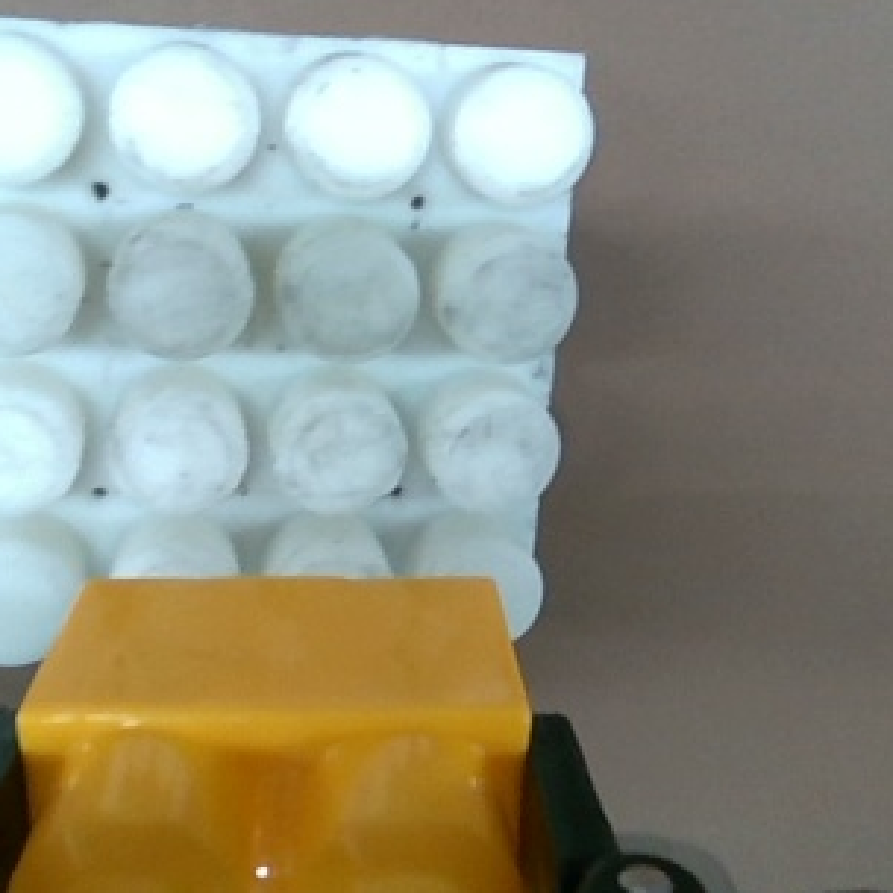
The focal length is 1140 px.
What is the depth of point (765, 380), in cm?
26.2
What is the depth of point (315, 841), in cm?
12.7
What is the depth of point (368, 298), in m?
0.221
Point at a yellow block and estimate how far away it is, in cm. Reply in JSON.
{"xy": [257, 747], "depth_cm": 13.3}
